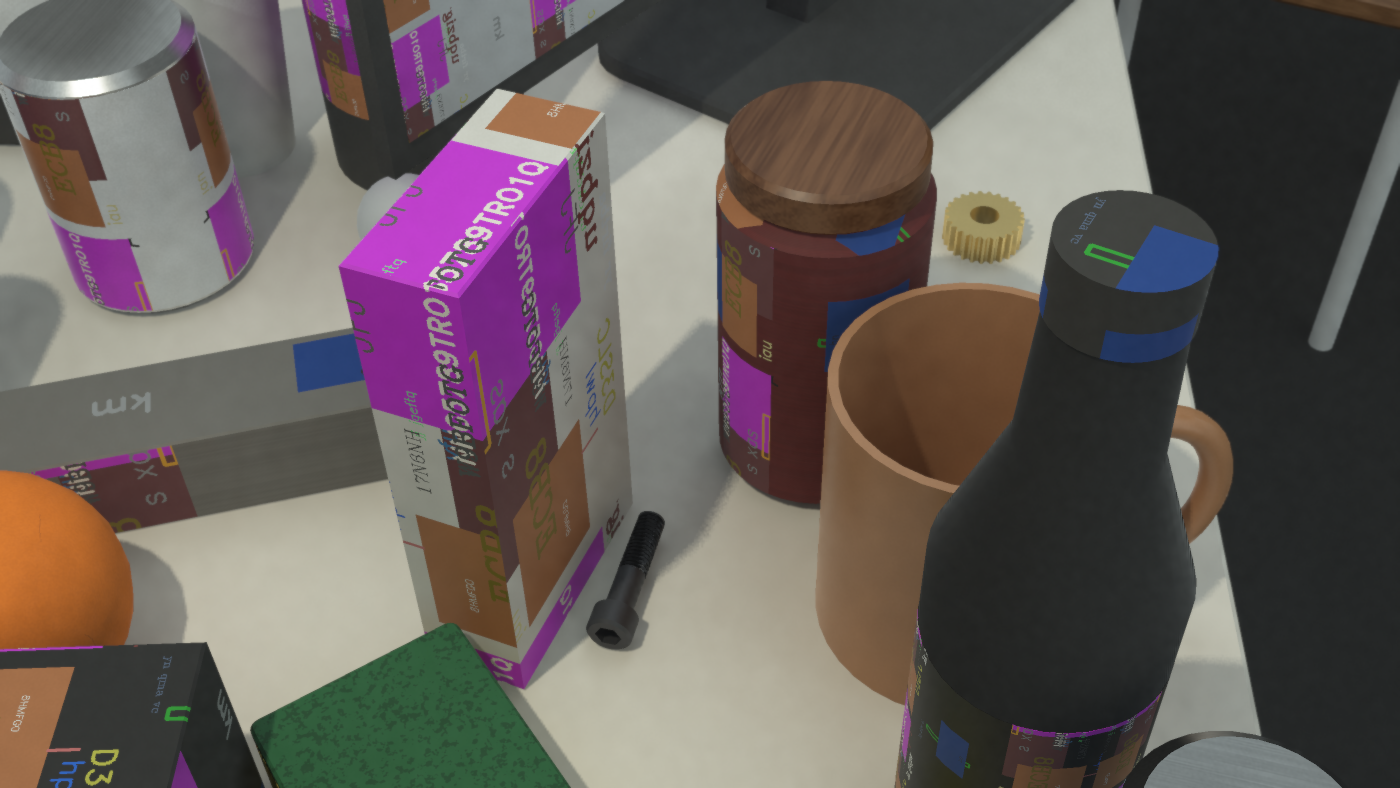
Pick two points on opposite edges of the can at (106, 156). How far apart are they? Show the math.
True size ≈ 7.2 cm
Edge pixels: (34, 177), (222, 124)
Size in the image = √((222 − 34)² + (177 − 124)²) = 195 px
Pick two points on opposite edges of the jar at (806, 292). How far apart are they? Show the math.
True size ≈ 6.1 cm
Edge pixels: (717, 292), (903, 292)
Size in the image = 903 − 717 = 186 px
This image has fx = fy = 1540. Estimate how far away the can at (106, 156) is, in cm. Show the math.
Depth = focal length × true size ÷ size in the image = 1540 × 7.2 ÷ 195 = 56.9 cm
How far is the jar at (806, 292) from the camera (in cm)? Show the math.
Depth = focal length × true size ÷ size in the image = 1540 × 6.1 ÷ 186 = 50.5 cm
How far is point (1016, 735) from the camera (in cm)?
34.6
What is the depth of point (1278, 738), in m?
1.47
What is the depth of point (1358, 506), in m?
1.67
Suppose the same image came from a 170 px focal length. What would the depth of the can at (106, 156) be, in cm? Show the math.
Depth = focal length × true size ÷ size in the image = 170 × 7.2 ÷ 195 = 6.3 cm
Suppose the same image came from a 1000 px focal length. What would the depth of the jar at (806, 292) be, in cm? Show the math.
Depth = focal length × true size ÷ size in the image = 1000 × 6.1 ÷ 186 = 32.8 cm
